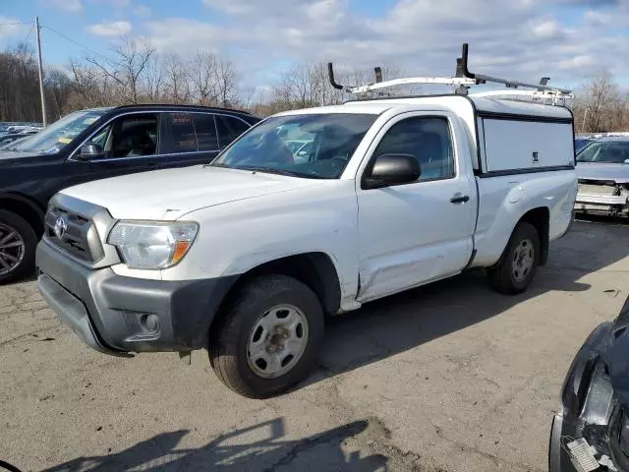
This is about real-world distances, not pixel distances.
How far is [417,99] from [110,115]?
3452 millimetres

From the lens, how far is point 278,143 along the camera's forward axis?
14.1 ft

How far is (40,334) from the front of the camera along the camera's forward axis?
14.1 feet

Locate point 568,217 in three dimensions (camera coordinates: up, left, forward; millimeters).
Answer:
(203, -2838, 6008)

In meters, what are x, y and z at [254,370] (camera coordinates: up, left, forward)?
(-0.82, 0.37, 3.30)

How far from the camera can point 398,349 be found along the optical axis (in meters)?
4.19

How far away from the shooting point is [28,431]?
303 centimetres

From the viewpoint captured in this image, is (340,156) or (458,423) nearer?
(458,423)

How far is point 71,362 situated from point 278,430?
1.72m

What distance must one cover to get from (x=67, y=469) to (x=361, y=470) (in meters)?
1.49

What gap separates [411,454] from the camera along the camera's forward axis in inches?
114

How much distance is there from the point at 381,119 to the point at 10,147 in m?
4.75

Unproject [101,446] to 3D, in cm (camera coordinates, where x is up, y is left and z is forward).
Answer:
(-114, 115, 291)

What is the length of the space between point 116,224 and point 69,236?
543mm

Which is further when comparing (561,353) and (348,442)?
(561,353)

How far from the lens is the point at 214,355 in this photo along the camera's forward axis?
3195 mm

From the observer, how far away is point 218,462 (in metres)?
2.80

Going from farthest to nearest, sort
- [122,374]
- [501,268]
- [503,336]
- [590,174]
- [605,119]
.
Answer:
[605,119]
[590,174]
[501,268]
[503,336]
[122,374]

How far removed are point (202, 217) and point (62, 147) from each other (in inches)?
145

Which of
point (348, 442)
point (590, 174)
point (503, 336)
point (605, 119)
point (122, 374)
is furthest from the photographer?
point (605, 119)

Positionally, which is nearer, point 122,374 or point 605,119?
point 122,374

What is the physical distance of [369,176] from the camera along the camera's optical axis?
3.71m

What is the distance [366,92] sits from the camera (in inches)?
247
